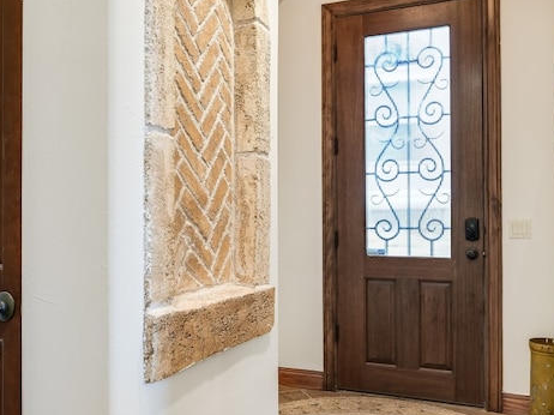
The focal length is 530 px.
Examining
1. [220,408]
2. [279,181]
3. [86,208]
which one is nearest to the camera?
[86,208]

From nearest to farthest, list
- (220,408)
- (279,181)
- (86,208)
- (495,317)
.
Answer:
(86,208), (220,408), (495,317), (279,181)

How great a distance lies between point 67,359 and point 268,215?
78 cm

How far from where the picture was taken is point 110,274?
3.73 ft

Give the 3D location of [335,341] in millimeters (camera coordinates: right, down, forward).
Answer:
(374, 858, 3335)

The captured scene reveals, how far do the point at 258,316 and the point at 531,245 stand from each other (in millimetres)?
1931

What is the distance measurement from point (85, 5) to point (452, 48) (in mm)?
2423

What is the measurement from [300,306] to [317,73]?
1.53m

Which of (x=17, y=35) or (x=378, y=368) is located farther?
(x=378, y=368)

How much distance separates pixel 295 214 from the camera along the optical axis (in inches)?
138

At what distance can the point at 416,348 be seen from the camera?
311 centimetres

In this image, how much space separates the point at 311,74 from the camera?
3459 mm

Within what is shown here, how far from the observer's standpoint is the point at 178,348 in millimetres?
1286

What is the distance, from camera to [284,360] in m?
3.51

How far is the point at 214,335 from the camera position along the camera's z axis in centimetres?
142

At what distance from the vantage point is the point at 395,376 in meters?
3.16

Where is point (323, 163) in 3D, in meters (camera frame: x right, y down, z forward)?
(0.30, -0.28, 3.39)

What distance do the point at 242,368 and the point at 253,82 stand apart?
90 centimetres

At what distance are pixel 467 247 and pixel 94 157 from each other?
240 cm

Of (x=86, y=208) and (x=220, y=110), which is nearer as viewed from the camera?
(x=86, y=208)

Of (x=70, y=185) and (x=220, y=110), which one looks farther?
(x=220, y=110)

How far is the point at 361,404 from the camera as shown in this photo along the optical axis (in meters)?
3.00

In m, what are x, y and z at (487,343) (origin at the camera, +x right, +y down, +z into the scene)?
(1.21, 0.78, 2.94)
